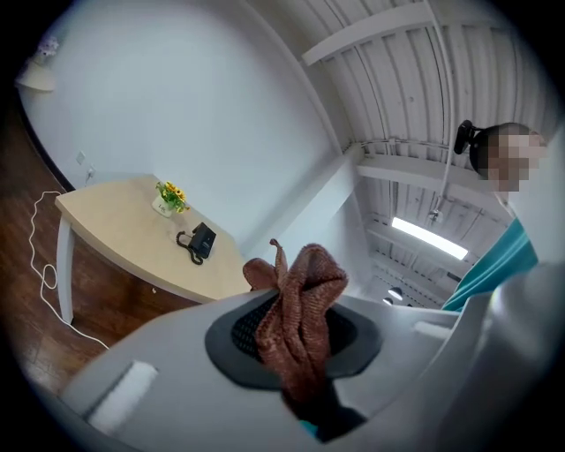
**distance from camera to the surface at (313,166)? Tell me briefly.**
The depth of the surface at (313,166) is 161.6 cm.

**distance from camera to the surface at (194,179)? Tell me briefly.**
The depth of the surface at (194,179) is 101.5 cm.

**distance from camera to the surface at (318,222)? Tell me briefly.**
The depth of the surface at (318,222) is 168.7 cm.

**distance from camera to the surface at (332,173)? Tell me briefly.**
The depth of the surface at (332,173) is 158.1 cm.

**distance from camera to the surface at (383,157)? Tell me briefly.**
The depth of the surface at (383,157) is 150.0 cm.

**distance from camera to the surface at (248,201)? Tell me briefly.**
The depth of the surface at (248,201) is 136.1 cm.

